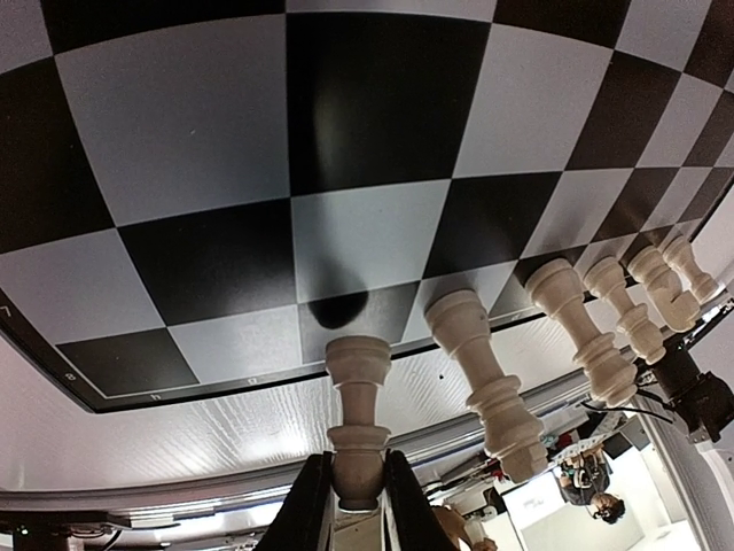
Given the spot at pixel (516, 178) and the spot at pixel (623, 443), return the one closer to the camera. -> The spot at pixel (516, 178).
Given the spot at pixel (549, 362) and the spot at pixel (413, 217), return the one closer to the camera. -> The spot at pixel (413, 217).
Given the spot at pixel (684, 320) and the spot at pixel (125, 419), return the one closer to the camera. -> The spot at pixel (684, 320).
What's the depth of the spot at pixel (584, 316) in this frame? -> 0.103 meters.
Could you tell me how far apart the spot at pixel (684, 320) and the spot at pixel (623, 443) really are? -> 3.162 meters.
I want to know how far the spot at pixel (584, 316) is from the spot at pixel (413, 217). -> 0.066 meters.
